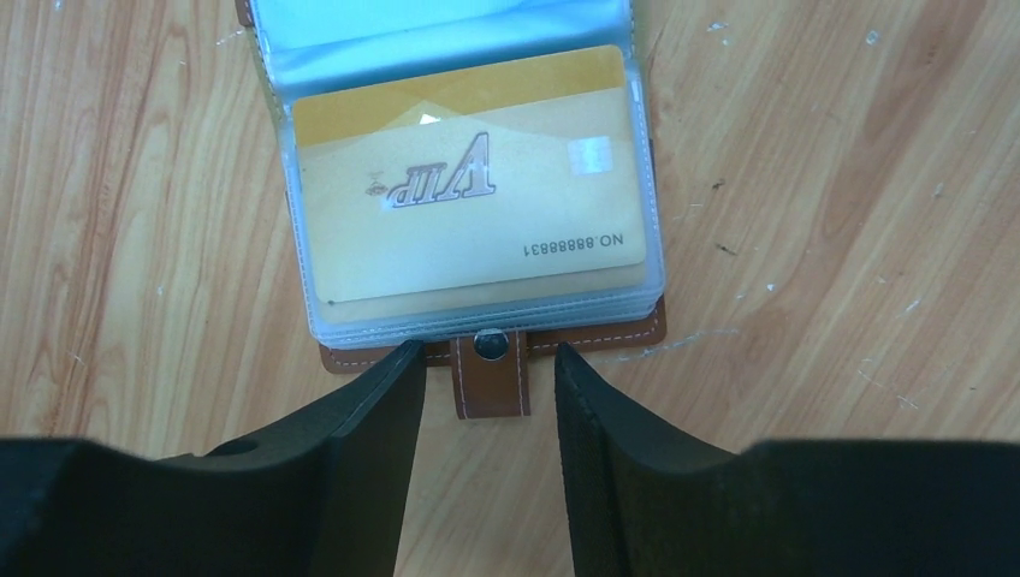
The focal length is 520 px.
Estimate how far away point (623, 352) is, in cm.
15.6
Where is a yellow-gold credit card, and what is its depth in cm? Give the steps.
Pixel: (469, 165)
Edge pixels: (305, 205), (635, 163)
Size in pixels = √((635 - 305)² + (205 - 163)²) = 333 px
Actual size ≈ 8.5 cm
Depth = focal length · actual size / size in pixels = 520 · 8.5 / 333 = 13.3 cm
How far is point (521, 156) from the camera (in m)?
0.128
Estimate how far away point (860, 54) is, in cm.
13.4
